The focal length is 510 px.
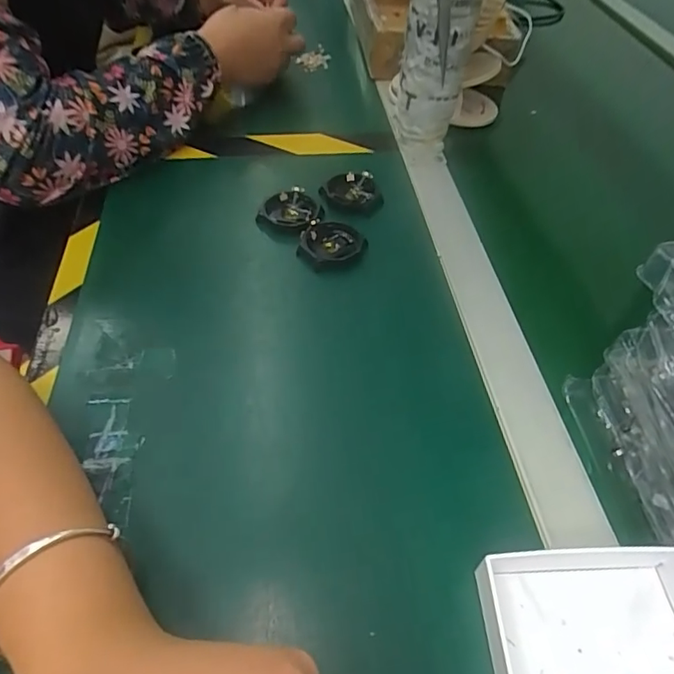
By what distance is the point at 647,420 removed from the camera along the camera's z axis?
0.970 feet

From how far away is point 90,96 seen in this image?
42.6cm

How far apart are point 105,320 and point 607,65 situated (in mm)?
994

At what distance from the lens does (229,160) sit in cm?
49.2

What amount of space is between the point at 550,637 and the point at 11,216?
2.046 ft

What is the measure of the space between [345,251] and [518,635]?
286 mm

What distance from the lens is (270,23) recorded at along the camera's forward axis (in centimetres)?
51.7

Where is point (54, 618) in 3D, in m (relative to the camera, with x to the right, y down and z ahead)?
(-0.100, 0.100, 0.179)

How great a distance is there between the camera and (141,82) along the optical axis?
45.3 centimetres

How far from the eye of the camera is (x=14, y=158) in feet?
1.317

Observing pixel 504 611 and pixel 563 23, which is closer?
pixel 504 611

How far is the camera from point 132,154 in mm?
462

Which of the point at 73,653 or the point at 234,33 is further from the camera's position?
the point at 234,33

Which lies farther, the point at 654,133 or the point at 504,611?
the point at 654,133

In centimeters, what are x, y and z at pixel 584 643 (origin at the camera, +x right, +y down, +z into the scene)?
(11.9, 14.7, 24.4)

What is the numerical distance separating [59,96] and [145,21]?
14.68 inches

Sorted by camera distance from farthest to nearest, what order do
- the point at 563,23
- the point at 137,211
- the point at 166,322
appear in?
1. the point at 563,23
2. the point at 137,211
3. the point at 166,322

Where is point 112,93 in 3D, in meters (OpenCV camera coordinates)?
(-0.193, -0.209, 0.436)

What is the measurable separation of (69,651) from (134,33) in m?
0.833

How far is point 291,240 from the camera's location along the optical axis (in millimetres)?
427

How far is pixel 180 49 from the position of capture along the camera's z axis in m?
0.481

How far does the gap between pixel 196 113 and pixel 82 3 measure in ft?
1.014

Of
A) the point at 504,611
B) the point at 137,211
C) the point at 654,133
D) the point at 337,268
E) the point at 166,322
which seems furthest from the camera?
the point at 654,133
